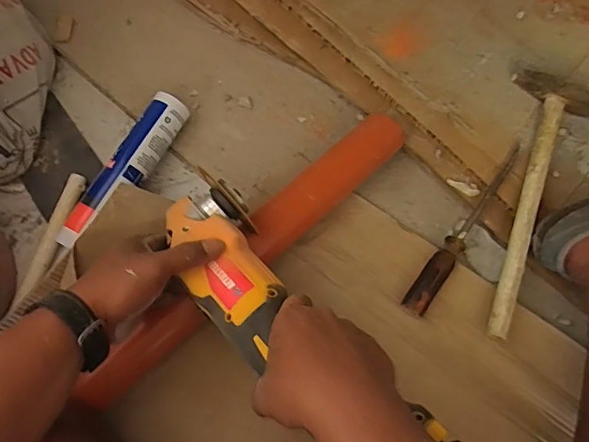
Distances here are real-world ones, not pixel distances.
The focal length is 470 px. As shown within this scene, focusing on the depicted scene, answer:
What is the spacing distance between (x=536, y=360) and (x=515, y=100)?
304mm

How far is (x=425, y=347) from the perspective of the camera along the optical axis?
52.7 centimetres

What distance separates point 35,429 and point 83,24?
1.850 feet

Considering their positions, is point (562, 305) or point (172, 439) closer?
point (172, 439)

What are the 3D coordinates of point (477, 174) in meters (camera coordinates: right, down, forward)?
(0.215, -0.054, 0.560)

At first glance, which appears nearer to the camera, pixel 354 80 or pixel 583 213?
pixel 583 213

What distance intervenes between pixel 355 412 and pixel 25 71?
1.853 feet

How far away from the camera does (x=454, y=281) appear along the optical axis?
1.807 ft

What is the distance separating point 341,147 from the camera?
0.543 meters

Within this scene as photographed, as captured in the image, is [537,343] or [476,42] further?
[476,42]

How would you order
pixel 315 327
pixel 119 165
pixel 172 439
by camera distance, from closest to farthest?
pixel 315 327 < pixel 172 439 < pixel 119 165

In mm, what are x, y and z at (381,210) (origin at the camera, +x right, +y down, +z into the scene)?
(106, -13, 584)

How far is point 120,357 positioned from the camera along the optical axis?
0.480m

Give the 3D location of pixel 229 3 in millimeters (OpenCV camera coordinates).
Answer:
(-89, -297, 638)

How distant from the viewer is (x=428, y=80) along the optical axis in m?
0.583

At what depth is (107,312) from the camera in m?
0.360

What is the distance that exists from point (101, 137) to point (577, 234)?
1.882ft

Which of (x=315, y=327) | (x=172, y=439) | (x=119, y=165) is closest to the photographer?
(x=315, y=327)

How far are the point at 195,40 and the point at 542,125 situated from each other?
1.510ft

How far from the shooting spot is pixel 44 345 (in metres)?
0.322

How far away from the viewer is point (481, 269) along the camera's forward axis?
1.836 ft

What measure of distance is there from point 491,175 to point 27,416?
20.25 inches

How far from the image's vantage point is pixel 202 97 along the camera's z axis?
0.631 metres
